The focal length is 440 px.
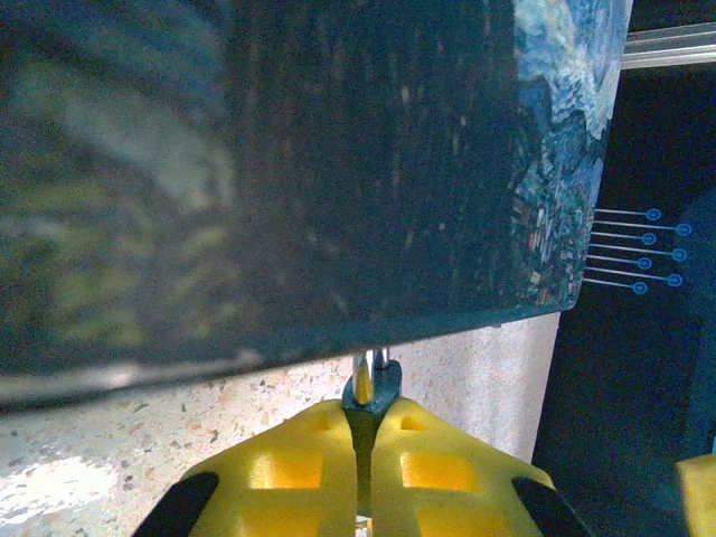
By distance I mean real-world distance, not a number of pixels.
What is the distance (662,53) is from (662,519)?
0.65 meters

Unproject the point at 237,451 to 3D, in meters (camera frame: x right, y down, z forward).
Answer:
(-0.019, 0.029, 0.069)

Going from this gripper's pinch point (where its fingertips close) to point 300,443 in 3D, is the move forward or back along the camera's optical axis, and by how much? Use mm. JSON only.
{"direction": "back", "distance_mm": 21}

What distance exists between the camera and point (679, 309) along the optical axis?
1.960 feet

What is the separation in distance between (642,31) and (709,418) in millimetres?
557

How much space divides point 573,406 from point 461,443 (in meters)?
0.67

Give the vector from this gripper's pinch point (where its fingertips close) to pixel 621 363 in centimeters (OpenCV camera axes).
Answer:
(37.8, 10.3, 52.8)

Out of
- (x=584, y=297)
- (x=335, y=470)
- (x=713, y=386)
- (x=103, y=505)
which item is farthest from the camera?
(x=584, y=297)

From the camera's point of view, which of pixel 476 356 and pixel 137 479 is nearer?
pixel 137 479

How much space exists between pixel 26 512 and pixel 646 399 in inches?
27.83

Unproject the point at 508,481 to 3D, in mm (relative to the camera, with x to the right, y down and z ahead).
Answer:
(21, 30, 61)

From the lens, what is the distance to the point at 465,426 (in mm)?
319

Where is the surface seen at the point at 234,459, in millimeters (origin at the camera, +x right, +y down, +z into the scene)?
(-19, 30, 67)

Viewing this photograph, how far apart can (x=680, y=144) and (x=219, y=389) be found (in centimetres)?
75.3

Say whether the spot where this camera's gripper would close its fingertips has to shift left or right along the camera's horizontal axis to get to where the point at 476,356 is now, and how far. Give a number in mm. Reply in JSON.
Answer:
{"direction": "right", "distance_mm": 84}

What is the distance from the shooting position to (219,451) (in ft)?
0.41

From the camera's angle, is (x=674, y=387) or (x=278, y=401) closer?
(x=278, y=401)

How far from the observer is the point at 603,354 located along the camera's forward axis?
635 mm

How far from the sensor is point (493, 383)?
1.205ft

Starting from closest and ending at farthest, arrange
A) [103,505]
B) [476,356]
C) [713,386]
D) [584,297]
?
[103,505] → [476,356] → [713,386] → [584,297]

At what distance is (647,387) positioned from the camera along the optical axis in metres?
0.60

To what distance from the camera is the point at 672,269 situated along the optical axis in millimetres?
609

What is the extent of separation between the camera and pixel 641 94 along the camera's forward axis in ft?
2.19

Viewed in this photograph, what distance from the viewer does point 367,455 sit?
0.08 meters

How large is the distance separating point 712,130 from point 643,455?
18.40 inches

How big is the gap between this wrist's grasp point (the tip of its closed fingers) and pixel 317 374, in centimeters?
6.6

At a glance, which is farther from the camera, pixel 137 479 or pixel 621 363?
pixel 621 363
